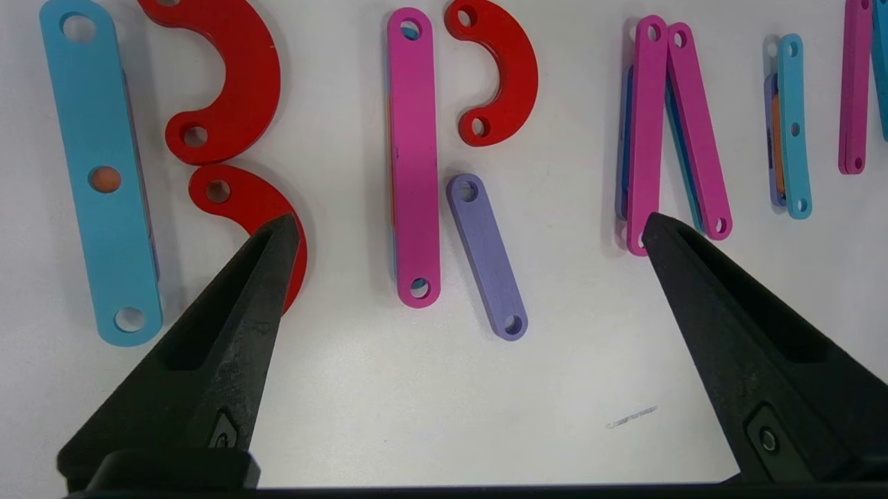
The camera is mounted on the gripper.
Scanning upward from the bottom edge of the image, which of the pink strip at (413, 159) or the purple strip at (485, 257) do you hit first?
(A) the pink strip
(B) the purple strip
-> (B)
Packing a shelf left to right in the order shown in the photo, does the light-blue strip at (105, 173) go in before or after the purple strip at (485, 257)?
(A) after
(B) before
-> (B)
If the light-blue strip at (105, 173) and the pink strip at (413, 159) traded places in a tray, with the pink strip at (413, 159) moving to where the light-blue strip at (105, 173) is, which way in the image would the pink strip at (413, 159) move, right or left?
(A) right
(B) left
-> (B)
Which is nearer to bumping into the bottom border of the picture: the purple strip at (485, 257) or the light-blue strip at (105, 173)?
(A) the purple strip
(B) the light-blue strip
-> (A)
